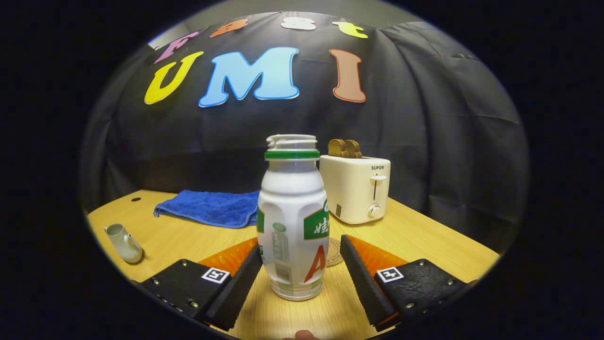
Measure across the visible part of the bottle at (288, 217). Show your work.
True size ~ 4.9 cm
Edges: (256, 217), (329, 217)
Size in the image = 329 - 256 = 73 px
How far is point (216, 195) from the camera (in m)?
0.424
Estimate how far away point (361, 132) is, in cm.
50.6
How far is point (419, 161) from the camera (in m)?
0.473
